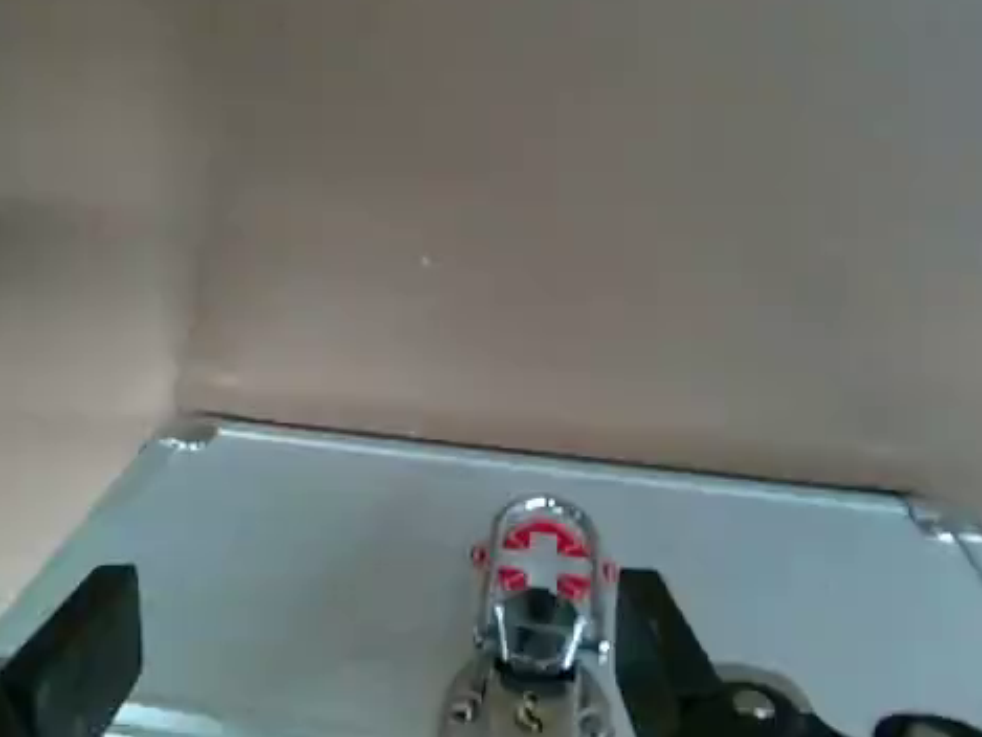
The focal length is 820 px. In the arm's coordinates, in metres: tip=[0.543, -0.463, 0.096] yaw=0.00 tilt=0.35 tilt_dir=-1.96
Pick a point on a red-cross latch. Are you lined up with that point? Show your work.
Red-cross latch: pixel (541, 562)
Going straight down, the gripper lands at: (449, 343)
Error right in the image ≈ 0.031 m
Error up in the image ≈ -0.031 m
Image right, in the arm's axes = (cos(yaw), sin(yaw)) = (cos(0.00), sin(0.00)) = (1.000, 0.000)
Image up, in the arm's axes = (-sin(yaw), cos(yaw)) = (0.000, 1.000)
Move = error right · image right + error up · image up = 0.031 · (1.000, 0.000) + (-0.031) · (0.000, 1.000) = (0.031, -0.031) m
Goal = tip + move = (0.543, -0.463) + (0.031, -0.031) = (0.574, -0.494) m
Distance to move = √(0.031² + (-0.031)²) = 0.044 m
Lined up (within 0.02 m)? 0.044 ≥ 0.02, so no
